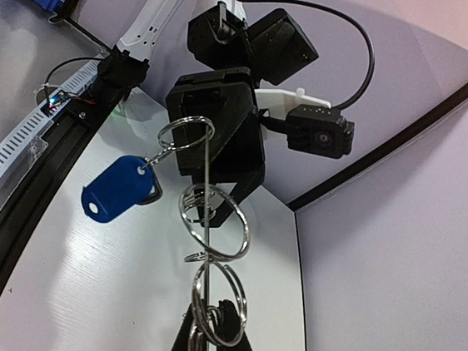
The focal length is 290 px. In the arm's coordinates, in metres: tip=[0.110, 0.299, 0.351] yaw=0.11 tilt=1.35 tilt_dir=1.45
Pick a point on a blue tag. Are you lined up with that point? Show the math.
Blue tag: at (123, 186)
Going straight down, the gripper lands at: (25, 345)
Gap right in the image ≈ -0.035 m (measured in the arm's xy plane; from this camera angle, the point appears right of the landing spot)
Gap up in the image ≈ 0.053 m
Image right, in the arm's axes = (cos(yaw), sin(yaw)) = (cos(0.11), sin(0.11)) = (0.994, 0.110)
Image up, in the arm's axes = (-sin(yaw), cos(yaw)) = (-0.110, 0.994)
Move = gap right · image right + gap up · image up = -0.035 · (0.994, 0.110) + 0.053 · (-0.110, 0.994) = (-0.041, 0.049) m
Target = tip + move = (0.110, 0.299) + (-0.041, 0.049) = (0.069, 0.348) m
Distance to move = √((-0.041)² + 0.049²) = 0.064 m
Lined up (within 0.02 m)? 0.064 ≥ 0.02, so no
